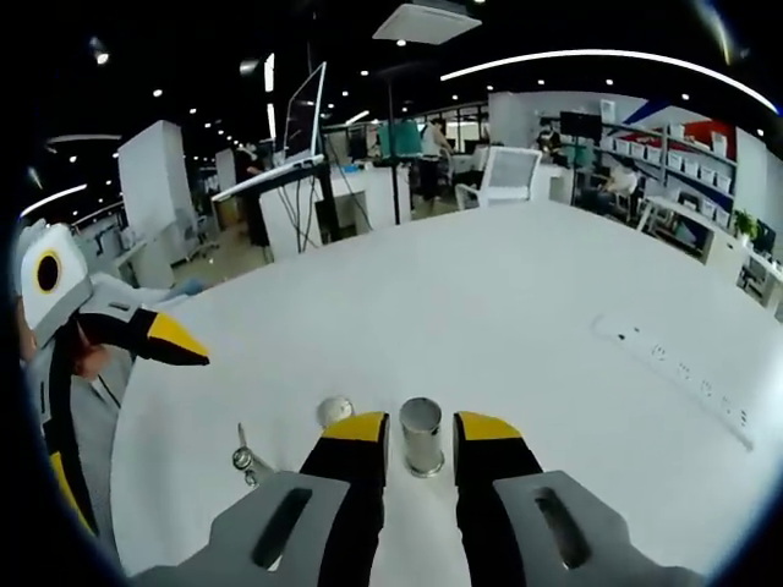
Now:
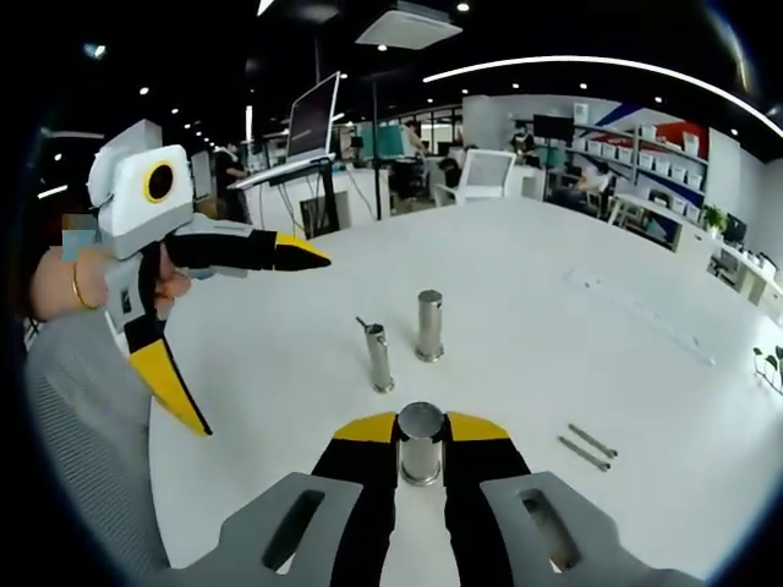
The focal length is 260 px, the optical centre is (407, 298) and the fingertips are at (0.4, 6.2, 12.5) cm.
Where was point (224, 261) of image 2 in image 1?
[119, 341]
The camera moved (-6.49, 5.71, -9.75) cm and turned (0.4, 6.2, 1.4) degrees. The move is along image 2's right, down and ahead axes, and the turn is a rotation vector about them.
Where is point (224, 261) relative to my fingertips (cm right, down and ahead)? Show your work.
Match in image 1: (119, 341)
Lens distortion: too large to triangulate
Estimated depth ≈ 16.3 cm
Right of the camera ≈ -14.2 cm
Down from the camera ≈ -2.9 cm
Offset = (right, down, depth) - fingertips = (-14.2, -2.9, 16.3) - (0.4, 6.2, 12.5) = (-14.6, -9.1, 3.8) cm
Would the fingertips close on that exact spot? no
